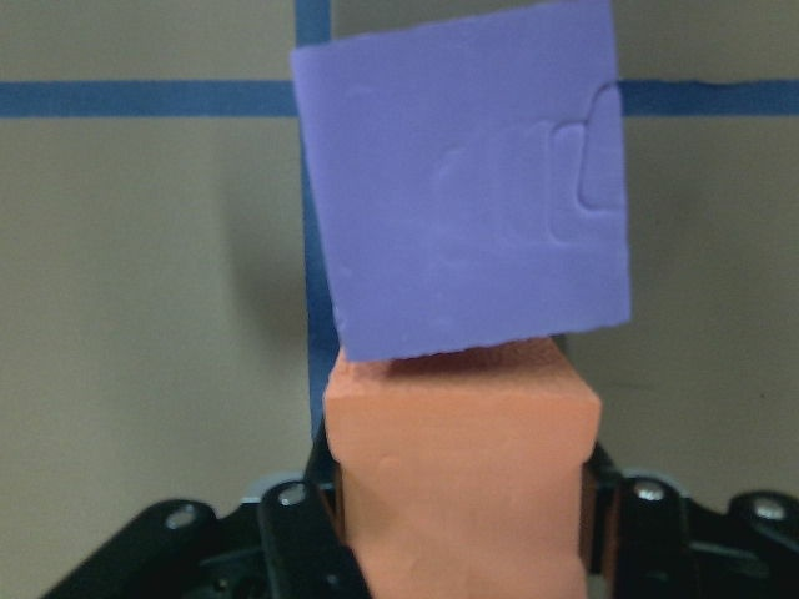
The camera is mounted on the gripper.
distance, fingertips to the purple block at (465, 144) (inches) = 3.3
distance from fingertips to the orange block at (462, 449) (inches) = 1.7
